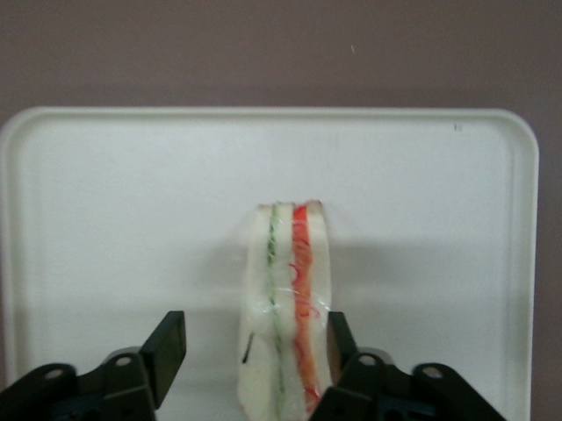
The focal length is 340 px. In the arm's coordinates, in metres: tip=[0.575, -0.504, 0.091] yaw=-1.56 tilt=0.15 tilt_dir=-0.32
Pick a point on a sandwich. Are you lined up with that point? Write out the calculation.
Sandwich: pixel (285, 307)
Where the gripper would land: (259, 297)
Gap right in the picture ≈ 0.015 m
Gap up in the picture ≈ -0.005 m
Picture right, in the arm's axes = (cos(yaw), sin(yaw)) = (cos(-1.56), sin(-1.56)) = (0.011, -1.000)
Picture up, in the arm's axes = (-sin(yaw), cos(yaw)) = (1.000, 0.011)
Move = gap right × picture right + gap up × picture up = 0.015 × (0.011, -1.000) + (-0.005) × (1.000, 0.011) = (-0.005, -0.015) m
Target = tip + move = (0.575, -0.504) + (-0.005, -0.015) = (0.570, -0.519) m
Distance to move = √((-0.005)² + (-0.015)²) = 0.016 m
Lined up (within 0.02 m)? 0.016 < 0.02, so yes
